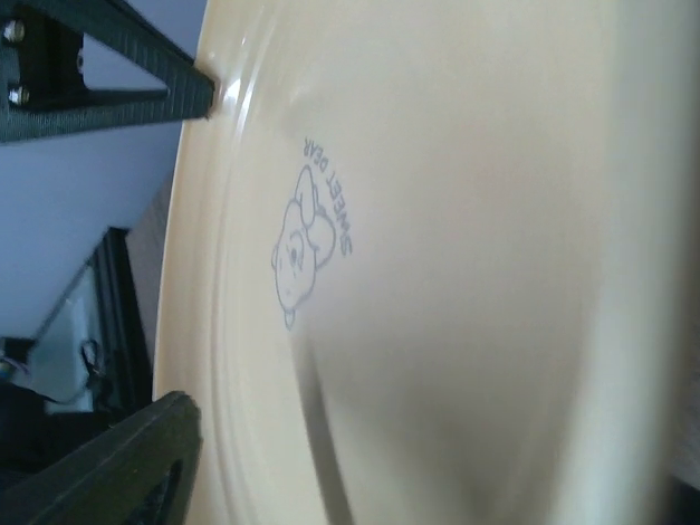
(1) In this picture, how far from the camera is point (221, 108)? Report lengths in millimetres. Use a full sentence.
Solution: Along the camera's viewing axis, point (221, 108) is 173 millimetres out.
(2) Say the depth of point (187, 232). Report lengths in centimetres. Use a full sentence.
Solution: Point (187, 232) has a depth from the camera of 18.2 centimetres.
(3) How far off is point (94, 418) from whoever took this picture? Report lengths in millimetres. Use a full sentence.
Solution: The distance between the lens and point (94, 418) is 460 millimetres.
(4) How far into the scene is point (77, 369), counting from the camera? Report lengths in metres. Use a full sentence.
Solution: From the lens, point (77, 369) is about 0.595 metres away.
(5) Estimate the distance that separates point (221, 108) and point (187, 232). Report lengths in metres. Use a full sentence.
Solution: The estimated distance from point (187, 232) to point (221, 108) is 0.053 metres.
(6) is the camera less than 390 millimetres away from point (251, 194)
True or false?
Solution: true
